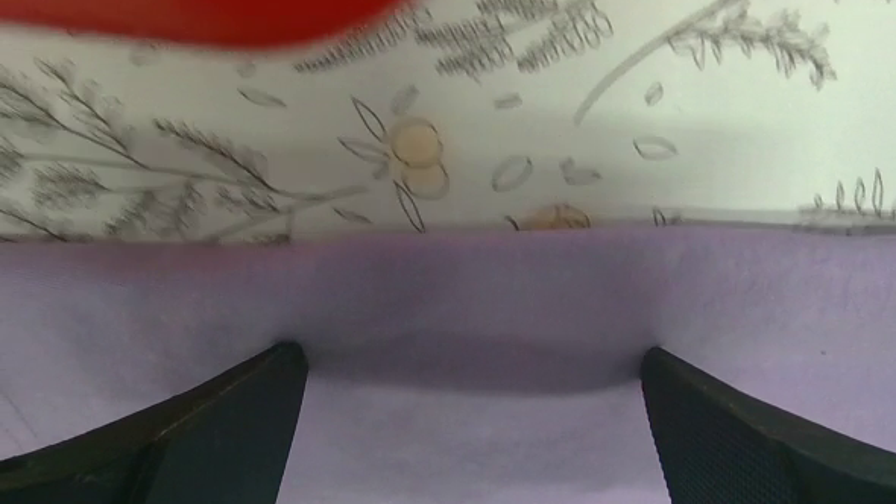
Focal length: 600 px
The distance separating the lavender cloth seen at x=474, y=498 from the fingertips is 2 inches.
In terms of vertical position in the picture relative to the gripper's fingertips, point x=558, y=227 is further up.
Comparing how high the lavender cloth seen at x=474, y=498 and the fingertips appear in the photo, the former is lower.
